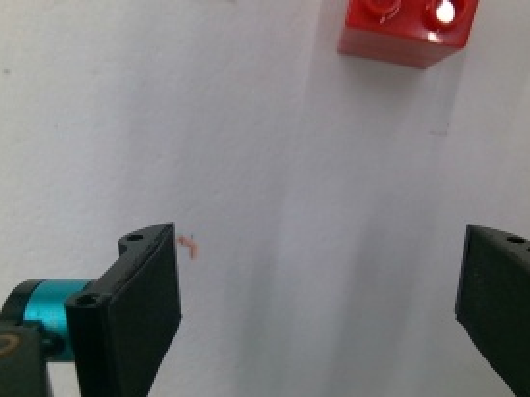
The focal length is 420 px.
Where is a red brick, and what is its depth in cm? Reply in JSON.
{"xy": [409, 29], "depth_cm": 10.8}
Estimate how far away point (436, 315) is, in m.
0.161
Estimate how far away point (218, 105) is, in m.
0.153
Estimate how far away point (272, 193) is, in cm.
15.8
